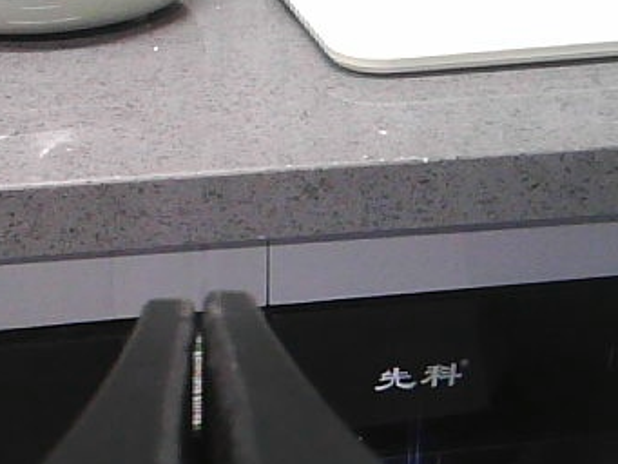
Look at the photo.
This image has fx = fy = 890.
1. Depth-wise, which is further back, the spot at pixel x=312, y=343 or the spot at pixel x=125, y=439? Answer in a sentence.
Between the spot at pixel x=312, y=343 and the spot at pixel x=125, y=439, the more distant from the lens is the spot at pixel x=312, y=343.
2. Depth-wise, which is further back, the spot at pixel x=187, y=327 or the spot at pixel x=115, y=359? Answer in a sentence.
Between the spot at pixel x=187, y=327 and the spot at pixel x=115, y=359, the more distant from the lens is the spot at pixel x=115, y=359.
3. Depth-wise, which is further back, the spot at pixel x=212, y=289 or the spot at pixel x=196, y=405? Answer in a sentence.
Between the spot at pixel x=212, y=289 and the spot at pixel x=196, y=405, the more distant from the lens is the spot at pixel x=212, y=289.
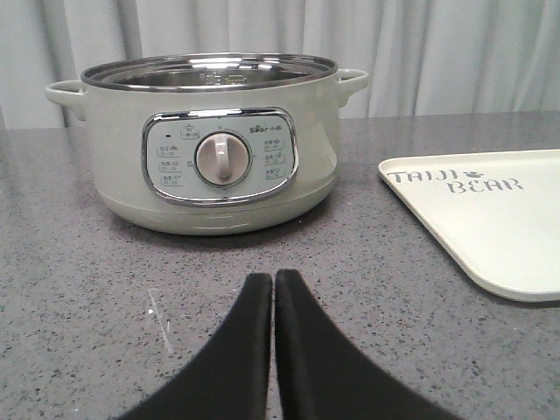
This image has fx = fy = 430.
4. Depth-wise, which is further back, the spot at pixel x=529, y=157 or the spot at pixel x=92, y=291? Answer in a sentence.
Between the spot at pixel x=529, y=157 and the spot at pixel x=92, y=291, the more distant from the lens is the spot at pixel x=529, y=157.
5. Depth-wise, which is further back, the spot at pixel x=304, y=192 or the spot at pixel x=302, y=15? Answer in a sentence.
Between the spot at pixel x=304, y=192 and the spot at pixel x=302, y=15, the more distant from the lens is the spot at pixel x=302, y=15.
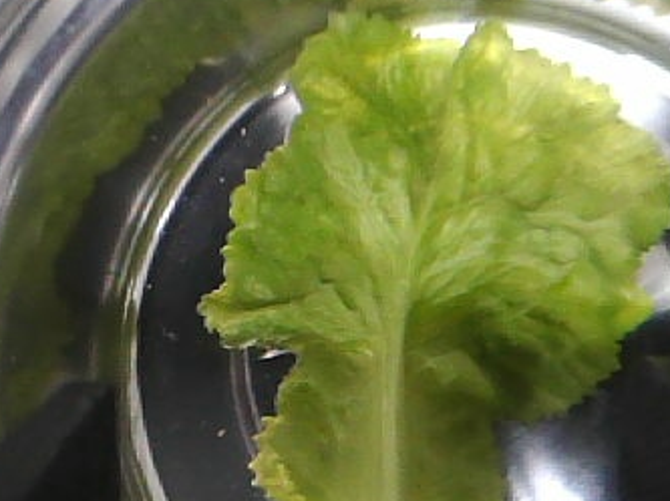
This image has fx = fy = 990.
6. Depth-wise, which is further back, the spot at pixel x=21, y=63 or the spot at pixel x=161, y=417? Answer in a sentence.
Between the spot at pixel x=21, y=63 and the spot at pixel x=161, y=417, the more distant from the lens is the spot at pixel x=161, y=417.
